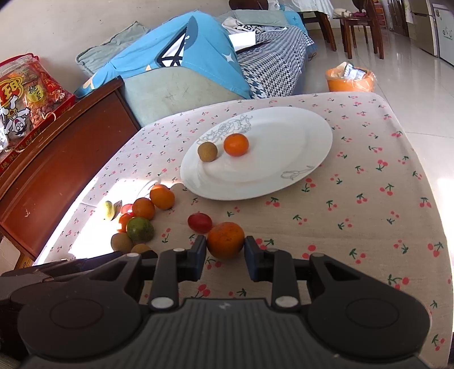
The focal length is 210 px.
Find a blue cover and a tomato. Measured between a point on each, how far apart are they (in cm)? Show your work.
Blue cover: pixel (193, 41), depth ≈ 34.3 cm
Tomato: pixel (199, 222), depth ≈ 20.6 cm
Gap across the image ≈ 33.3 cm
Depth gap = 34.3 - 20.6 = 13.7 cm
Straight-line distance = sqrt(gap across the image^2 + depth gap^2) = sqrt(33.3^2 + 13.7^2) = 36.0 cm
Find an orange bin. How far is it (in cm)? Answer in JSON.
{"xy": [336, 83], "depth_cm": 60.0}
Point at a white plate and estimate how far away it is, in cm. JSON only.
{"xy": [290, 141], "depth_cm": 26.0}
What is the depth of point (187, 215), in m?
0.24
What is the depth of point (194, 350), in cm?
3.9
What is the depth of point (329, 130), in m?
0.23
